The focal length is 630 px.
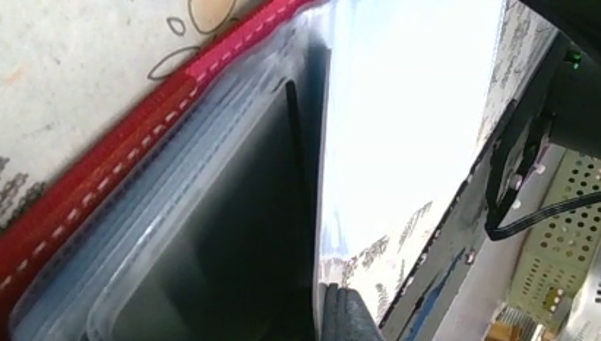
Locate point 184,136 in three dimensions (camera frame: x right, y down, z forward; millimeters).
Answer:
(-17, -5, 95)

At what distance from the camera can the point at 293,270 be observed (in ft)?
0.430

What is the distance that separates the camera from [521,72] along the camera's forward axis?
350 mm

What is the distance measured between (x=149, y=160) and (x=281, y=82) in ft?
0.094

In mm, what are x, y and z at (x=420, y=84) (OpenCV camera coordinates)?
(30, -21, 155)

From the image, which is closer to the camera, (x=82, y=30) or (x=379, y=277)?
(x=82, y=30)

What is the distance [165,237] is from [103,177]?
12 mm

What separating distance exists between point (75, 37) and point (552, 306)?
839 millimetres

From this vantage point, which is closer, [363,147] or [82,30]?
[82,30]

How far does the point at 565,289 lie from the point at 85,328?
0.789m

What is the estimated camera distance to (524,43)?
33.1 centimetres

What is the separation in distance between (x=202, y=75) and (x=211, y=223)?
2.3 centimetres

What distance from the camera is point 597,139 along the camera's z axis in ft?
1.302

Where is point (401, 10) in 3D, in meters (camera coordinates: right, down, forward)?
(0.022, -0.033, 0.135)

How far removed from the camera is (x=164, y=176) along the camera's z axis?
0.298ft

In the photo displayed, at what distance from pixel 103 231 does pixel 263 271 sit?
41 millimetres

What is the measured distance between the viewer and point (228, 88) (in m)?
0.101

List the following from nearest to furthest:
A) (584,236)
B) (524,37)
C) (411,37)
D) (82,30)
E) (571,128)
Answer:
(82,30)
(411,37)
(524,37)
(571,128)
(584,236)

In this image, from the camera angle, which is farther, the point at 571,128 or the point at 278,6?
the point at 571,128

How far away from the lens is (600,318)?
72.4cm

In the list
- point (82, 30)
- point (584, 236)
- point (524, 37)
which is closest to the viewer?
point (82, 30)

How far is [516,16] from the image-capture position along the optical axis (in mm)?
290

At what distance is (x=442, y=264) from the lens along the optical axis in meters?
0.349
